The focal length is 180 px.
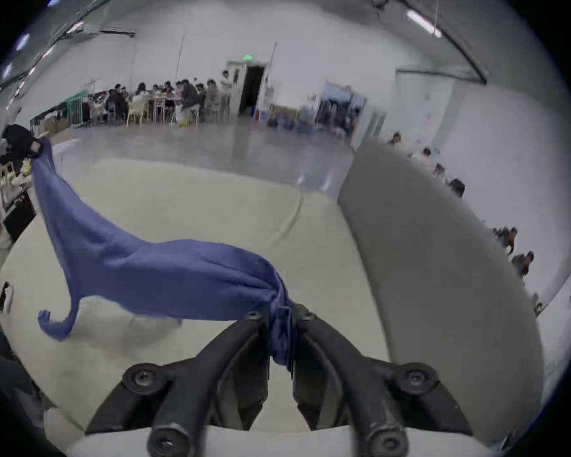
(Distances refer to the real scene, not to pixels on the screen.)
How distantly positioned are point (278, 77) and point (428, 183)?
6.49 m

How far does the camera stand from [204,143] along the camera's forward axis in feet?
9.36

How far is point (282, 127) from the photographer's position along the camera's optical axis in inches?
208.97

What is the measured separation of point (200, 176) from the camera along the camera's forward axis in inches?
40.20

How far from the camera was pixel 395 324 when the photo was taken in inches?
20.14

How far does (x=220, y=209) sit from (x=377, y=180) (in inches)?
30.74

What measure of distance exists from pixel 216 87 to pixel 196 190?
479.2cm

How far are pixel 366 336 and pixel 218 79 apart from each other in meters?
7.37

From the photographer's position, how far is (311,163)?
3.36 metres

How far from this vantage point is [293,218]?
3.072 ft

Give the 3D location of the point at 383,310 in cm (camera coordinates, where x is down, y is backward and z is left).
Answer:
(31.7, -59.4, -38.6)

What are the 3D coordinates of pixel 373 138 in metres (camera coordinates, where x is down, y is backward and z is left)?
(-0.496, -0.853, -0.493)

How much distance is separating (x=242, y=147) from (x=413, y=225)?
3247 millimetres

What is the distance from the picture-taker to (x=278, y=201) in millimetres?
1020

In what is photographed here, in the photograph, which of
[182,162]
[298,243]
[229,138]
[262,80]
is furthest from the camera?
[262,80]

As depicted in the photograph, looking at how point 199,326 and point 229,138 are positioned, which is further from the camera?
point 229,138

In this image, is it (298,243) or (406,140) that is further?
(406,140)

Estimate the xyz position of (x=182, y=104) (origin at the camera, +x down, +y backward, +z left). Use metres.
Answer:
(-2.990, -3.207, 2.438)

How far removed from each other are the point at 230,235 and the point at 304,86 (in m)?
6.47

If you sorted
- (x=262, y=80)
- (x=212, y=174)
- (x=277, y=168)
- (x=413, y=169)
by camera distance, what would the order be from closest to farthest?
1. (x=413, y=169)
2. (x=212, y=174)
3. (x=277, y=168)
4. (x=262, y=80)

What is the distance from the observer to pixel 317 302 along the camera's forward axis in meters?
0.61

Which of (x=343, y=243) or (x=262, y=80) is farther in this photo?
(x=262, y=80)

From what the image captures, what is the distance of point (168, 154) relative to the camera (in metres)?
2.23
